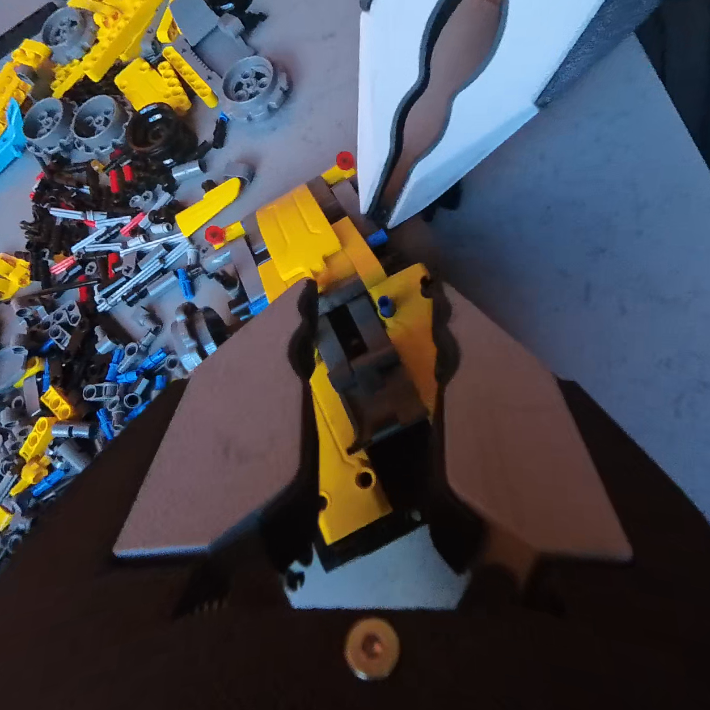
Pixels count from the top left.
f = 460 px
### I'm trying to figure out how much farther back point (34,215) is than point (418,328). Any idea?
Estimated 110 millimeters.

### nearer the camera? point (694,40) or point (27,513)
Should be point (27,513).

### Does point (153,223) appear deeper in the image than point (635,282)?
yes

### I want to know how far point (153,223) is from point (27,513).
Just about 149 millimeters.

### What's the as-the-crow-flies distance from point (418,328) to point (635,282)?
Best guess: 89 millimeters.

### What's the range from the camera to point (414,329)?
The camera is 156 millimeters from point (414,329).

